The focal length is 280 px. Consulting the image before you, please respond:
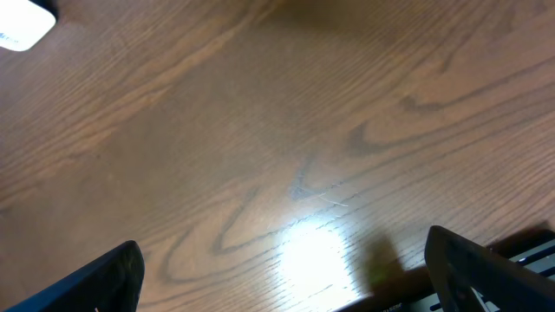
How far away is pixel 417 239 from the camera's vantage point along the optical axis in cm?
33.8

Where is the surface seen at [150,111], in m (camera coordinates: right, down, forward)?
(-0.176, -0.061, 0.396)

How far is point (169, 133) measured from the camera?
1.285ft

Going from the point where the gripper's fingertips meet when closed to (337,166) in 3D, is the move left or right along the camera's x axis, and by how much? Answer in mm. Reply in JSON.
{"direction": "right", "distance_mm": 78}

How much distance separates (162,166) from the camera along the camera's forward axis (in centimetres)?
39.7

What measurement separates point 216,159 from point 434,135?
27.3cm

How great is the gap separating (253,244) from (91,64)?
0.352m

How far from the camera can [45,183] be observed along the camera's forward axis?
44.1 centimetres

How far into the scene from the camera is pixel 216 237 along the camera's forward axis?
1.276 ft

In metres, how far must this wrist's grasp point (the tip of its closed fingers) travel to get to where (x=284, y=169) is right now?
0.270

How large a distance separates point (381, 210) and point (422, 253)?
0.071m

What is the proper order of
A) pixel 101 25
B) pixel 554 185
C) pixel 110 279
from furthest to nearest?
pixel 101 25
pixel 554 185
pixel 110 279

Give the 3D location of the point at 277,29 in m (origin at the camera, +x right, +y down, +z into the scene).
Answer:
(0.003, -0.157, 0.353)

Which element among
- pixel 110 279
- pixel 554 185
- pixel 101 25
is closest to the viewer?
pixel 110 279

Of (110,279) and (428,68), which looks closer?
(110,279)

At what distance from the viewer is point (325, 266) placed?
362 millimetres

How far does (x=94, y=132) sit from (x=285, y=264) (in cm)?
33.8

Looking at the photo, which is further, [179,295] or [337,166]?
[179,295]

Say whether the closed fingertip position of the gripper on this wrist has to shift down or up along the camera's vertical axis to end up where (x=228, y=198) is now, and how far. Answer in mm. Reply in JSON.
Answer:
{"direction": "down", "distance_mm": 25}

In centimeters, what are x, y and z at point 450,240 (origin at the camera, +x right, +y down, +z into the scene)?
(5.0, 2.5, 8.0)

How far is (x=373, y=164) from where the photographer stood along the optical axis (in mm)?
343

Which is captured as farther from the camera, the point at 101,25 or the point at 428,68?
the point at 101,25

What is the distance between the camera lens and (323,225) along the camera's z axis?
0.359 m

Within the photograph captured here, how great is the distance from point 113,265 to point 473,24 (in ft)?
1.308

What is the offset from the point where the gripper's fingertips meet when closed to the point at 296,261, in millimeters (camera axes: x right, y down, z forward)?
(28, 105, 274)

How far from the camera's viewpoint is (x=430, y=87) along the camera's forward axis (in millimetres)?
325

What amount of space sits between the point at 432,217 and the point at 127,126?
1.389 feet
